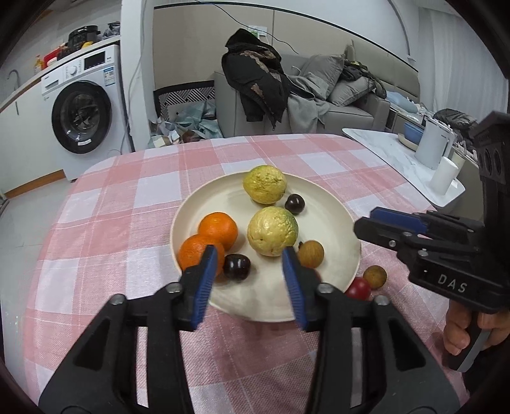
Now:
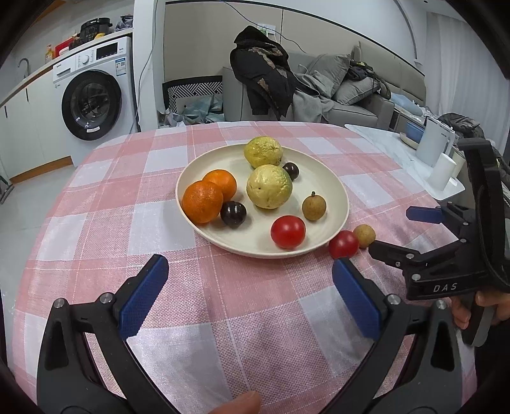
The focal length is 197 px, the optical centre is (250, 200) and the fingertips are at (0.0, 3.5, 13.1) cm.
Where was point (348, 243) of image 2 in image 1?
[360, 289]
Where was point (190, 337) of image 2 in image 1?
[203, 396]
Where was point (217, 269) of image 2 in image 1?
[224, 330]
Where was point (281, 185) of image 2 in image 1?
[285, 233]
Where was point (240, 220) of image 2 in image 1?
[245, 274]
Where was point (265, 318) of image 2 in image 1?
[277, 374]
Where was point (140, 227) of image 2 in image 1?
[136, 279]
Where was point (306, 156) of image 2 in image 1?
[311, 184]
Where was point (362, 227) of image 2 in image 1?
[373, 270]
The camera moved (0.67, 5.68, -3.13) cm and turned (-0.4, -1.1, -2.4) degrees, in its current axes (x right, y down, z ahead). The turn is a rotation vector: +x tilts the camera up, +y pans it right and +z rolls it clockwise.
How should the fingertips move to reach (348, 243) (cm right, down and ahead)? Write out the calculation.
Match in image 1: (360, 289)
Lens distortion: too large to triangulate
Depth by eye ~ 20.6 cm
Right of the camera ~ 11.6 cm
Down from the camera ~ 5.1 cm
Offset = (right, down, depth) - fingertips = (11.6, 5.1, 20.6) - (0.0, 3.5, 13.1) = (11.6, 1.6, 7.5) cm
If I closed now, would that point be between the fingertips? no
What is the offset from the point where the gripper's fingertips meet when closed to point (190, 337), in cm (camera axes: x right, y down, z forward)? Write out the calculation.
Match in image 1: (203, 396)
Lens distortion: too large to triangulate
Depth by eye ~ 14.5 cm
Right of the camera ~ -5.6 cm
Down from the camera ~ 12.8 cm
Offset = (right, down, depth) - fingertips = (-5.6, 12.8, 14.5) - (0.0, 3.5, 13.1) = (-5.6, 9.3, 1.4) cm
If I closed now, would that point be between the fingertips? no
